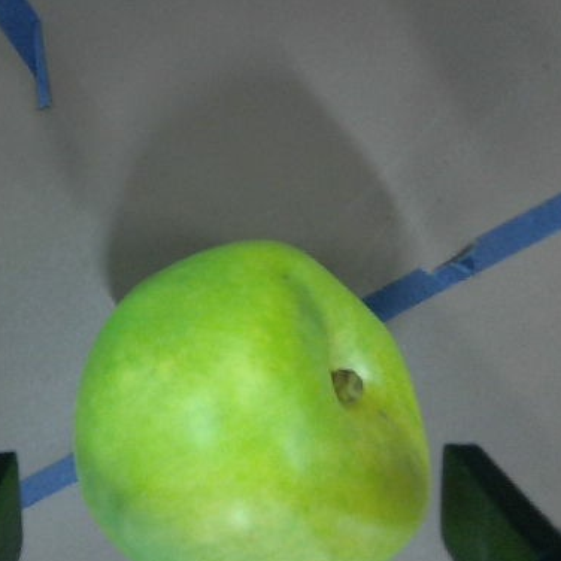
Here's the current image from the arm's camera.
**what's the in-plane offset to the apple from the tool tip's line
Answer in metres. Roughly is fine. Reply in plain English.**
Jog 0.00 m right and 0.02 m up.

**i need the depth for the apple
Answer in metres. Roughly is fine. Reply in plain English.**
I'd say 0.13 m.

